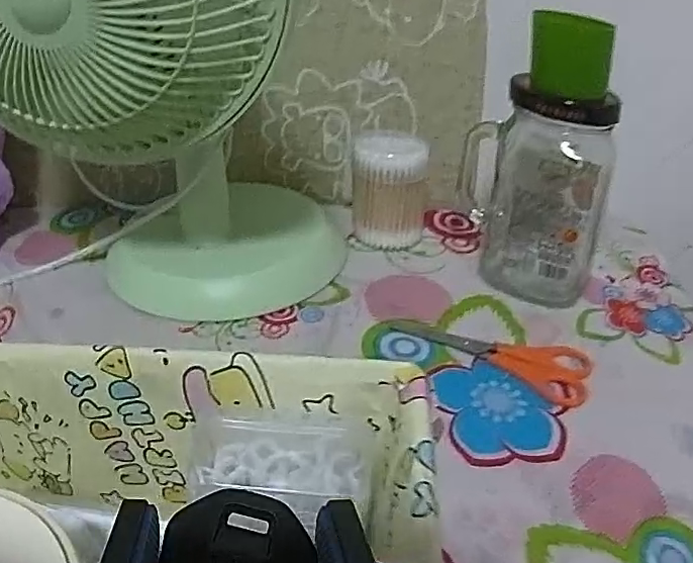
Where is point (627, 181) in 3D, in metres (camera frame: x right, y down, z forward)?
(0.253, -0.094, 0.514)

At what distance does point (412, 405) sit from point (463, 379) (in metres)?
0.161

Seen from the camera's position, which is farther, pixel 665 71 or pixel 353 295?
pixel 665 71

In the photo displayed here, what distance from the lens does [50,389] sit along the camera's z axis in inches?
8.05

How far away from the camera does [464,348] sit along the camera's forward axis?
36.7 centimetres

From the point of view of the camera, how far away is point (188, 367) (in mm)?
202

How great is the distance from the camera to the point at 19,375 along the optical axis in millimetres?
202

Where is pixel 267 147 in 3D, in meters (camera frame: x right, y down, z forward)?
(-0.064, -0.113, 0.511)

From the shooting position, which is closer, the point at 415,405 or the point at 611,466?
the point at 415,405

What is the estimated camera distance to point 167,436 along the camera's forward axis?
214 mm

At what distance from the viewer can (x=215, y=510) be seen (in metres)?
0.116

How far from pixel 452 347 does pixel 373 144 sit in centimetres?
16.3

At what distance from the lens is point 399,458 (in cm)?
17.9

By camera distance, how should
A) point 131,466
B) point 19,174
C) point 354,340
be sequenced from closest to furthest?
point 131,466 → point 354,340 → point 19,174

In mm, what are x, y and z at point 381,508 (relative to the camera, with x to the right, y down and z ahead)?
(12, 68, 181)

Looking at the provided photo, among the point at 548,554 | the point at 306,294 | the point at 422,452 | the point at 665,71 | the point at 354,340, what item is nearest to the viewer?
the point at 422,452

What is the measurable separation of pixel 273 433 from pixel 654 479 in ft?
0.698

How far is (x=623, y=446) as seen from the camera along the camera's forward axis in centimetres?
30.2

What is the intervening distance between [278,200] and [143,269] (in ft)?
0.396

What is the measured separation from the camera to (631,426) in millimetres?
315

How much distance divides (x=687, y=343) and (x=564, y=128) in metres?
0.167

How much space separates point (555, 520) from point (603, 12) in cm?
38.6

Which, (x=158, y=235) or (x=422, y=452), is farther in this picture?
(x=158, y=235)
